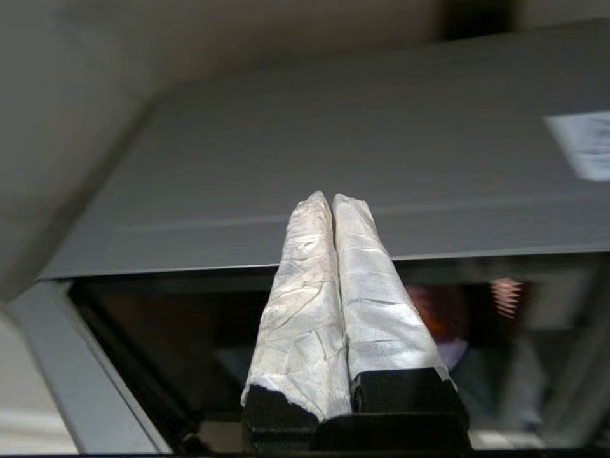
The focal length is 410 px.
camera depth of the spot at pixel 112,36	471 millimeters
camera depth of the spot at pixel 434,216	265 millimeters
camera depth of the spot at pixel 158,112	522 millimeters
